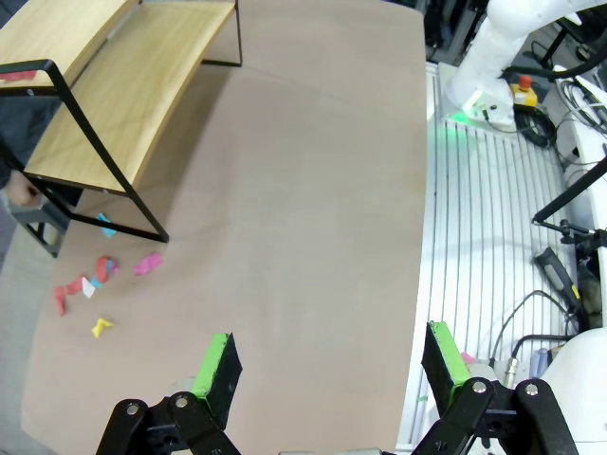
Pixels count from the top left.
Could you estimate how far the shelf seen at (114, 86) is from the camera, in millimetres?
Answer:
In camera coordinates, the shelf seen at (114, 86) has a depth of 415 mm.
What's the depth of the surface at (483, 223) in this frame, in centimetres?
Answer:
Along the camera's viewing axis, the surface at (483, 223) is 72.8 cm out.
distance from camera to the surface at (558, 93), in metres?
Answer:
Relative to the camera, the surface at (558, 93) sits at a depth of 0.823 m.
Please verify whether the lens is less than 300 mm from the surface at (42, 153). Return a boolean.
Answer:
False
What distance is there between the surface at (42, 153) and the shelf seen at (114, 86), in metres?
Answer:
The vector from the surface at (42, 153) to the shelf seen at (114, 86) has a length of 0.143 m.
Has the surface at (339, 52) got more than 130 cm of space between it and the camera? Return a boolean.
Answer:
False
